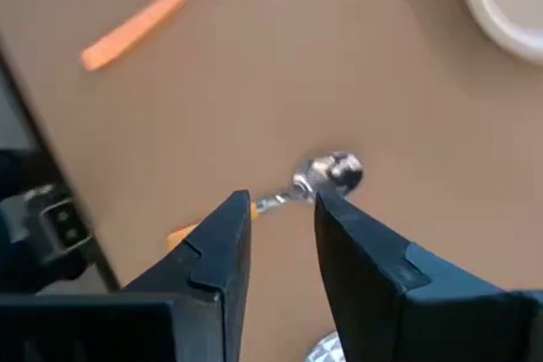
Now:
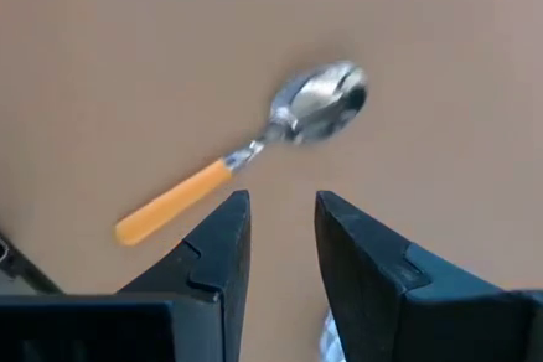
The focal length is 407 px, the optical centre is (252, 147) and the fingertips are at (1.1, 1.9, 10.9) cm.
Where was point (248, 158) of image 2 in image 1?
[273, 206]
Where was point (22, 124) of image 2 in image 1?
[127, 150]
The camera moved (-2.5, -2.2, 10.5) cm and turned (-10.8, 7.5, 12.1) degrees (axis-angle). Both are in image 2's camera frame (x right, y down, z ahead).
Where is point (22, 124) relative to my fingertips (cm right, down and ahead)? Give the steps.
Match in image 1: (127, 150)
Lens distortion: small
Without the rotation = (127, 150) rotated by (10.8, -7.5, -12.1) degrees = (60, 105)
Parallax in x = 60 - 22 = 38 px
Pixels from centre = 60 - 252 = -192 px
Depth = (focal length × move right - pixels from centre × move ahead) / parallax = (407 × (-2.5) - (-192) × 10.5) / 38 = (-1017.5 - (-2016)) / 38 = 998.5 / 38 = 26.3 cm
Right of the camera = (x - centre x) × depth / focal length = (22 - 252) × 26.3 / 407 = -14.9 cm
Down from the camera = (y - centre y) × depth / focal length = (124 - 147) × 26.3 / 407 = -1.5 cm
From the fingertips = (right, down, depth) - fingertips = (-14.9, -1.5, 26.3) - (1.1, 1.9, 10.9) = (-16.0, -3.4, 15.4) cm
Between the fingers? no
